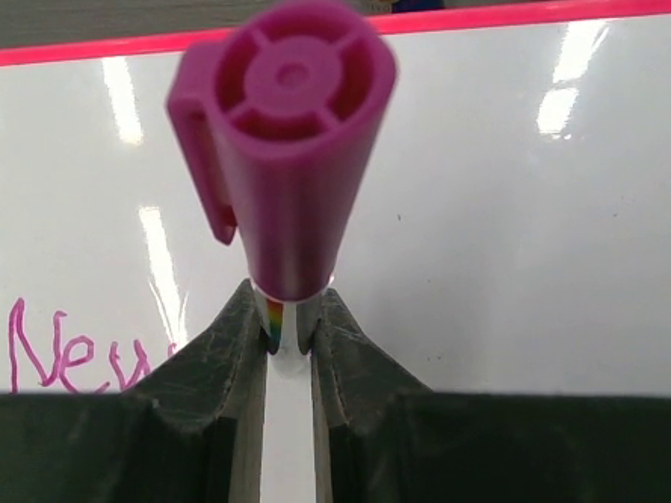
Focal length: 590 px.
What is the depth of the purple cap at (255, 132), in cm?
4.8
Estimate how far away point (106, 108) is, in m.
0.20
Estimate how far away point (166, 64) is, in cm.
19.4
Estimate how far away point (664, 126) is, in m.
0.15
